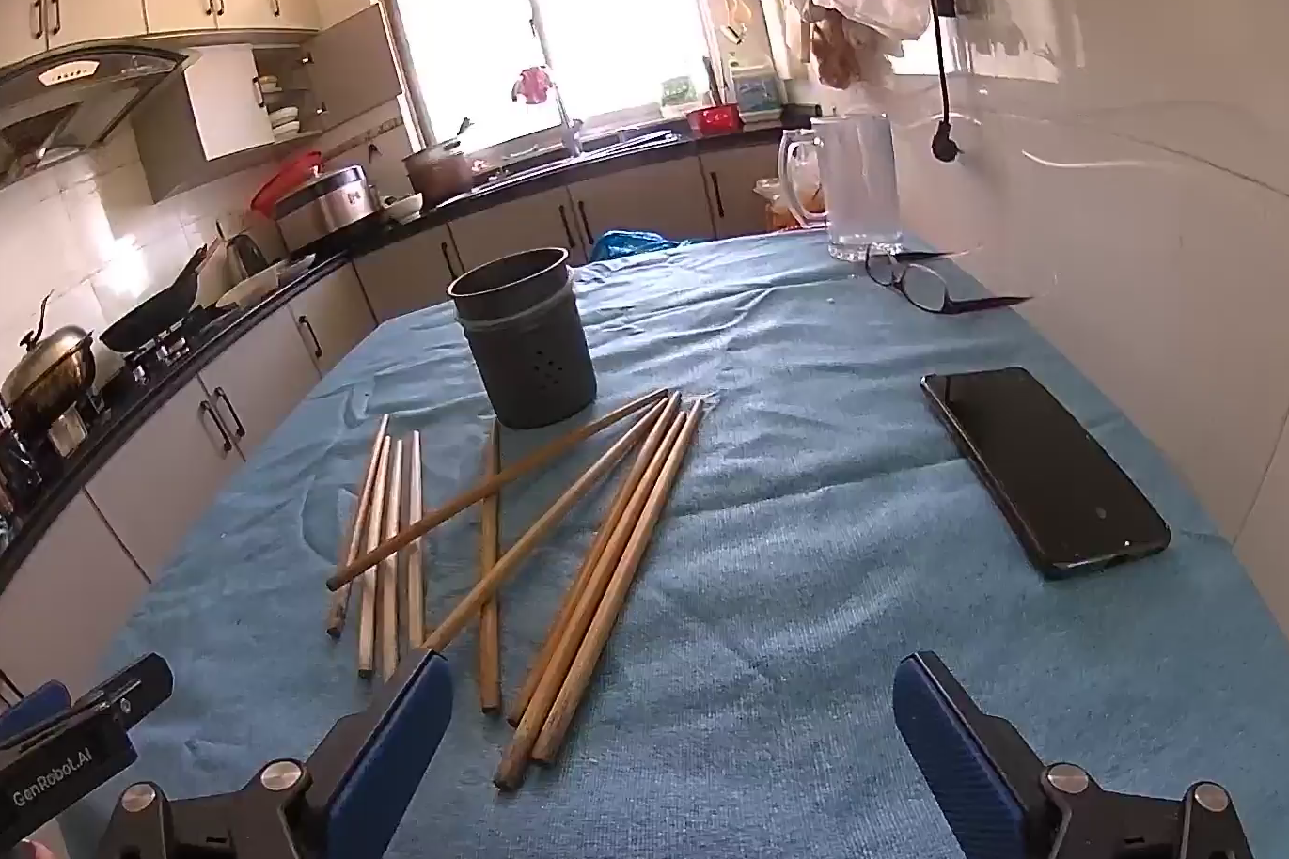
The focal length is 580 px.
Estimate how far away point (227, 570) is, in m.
0.320
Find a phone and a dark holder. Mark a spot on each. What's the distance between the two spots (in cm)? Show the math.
Phone: at (1045, 469), depth ~ 23.5 cm
Dark holder: at (528, 342), depth ~ 34.0 cm
Offset across the image ~ 27.9 cm
Depth offset = 34.0 - 23.5 = 10.5 cm
Straight-line distance = sqrt(offset across the image**2 + depth offset**2) = sqrt(27.9**2 + 10.5**2) = 29.8 cm
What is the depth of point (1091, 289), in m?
0.422
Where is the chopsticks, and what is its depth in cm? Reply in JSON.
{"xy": [597, 579], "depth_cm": 24.5}
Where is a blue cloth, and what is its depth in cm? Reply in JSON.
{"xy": [778, 558], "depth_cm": 24.2}
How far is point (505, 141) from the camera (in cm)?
183.4
